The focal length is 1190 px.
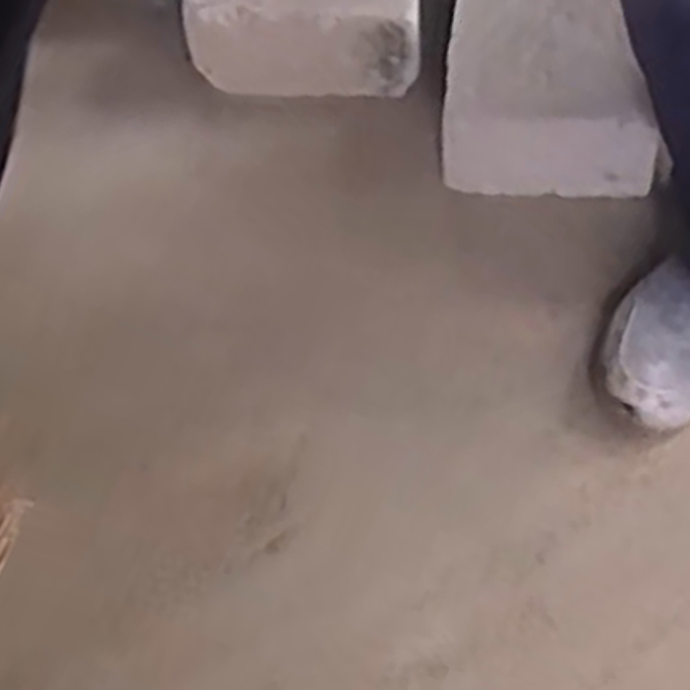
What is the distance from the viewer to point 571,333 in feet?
3.120

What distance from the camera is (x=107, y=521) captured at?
0.901 meters

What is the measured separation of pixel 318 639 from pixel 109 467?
210mm

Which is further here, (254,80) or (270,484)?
(254,80)

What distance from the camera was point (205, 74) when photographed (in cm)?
107.1

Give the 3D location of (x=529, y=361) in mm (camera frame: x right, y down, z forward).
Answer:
(147, 13, 941)

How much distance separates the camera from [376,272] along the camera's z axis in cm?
100.4

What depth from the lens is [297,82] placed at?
1082 mm

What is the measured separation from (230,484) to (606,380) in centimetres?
30.2

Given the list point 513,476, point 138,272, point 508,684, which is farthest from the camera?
point 138,272

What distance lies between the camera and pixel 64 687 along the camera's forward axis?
84.8 centimetres

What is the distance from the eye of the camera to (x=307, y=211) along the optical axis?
3.393 ft

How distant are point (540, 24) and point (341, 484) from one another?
0.410m

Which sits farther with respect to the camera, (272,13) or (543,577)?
(272,13)

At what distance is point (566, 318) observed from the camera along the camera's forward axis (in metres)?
0.956

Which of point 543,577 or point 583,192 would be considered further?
point 583,192

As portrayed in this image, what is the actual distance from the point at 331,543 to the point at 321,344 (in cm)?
17.0

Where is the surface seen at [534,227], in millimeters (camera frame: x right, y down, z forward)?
(161, -99, 1005)

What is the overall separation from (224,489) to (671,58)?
17.54 inches

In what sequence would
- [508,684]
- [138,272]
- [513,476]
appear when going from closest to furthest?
[508,684] → [513,476] → [138,272]

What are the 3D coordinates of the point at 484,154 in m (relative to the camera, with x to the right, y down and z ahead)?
(0.114, -0.155, 0.972)

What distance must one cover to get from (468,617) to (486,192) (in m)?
0.373

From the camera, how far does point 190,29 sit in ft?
3.425
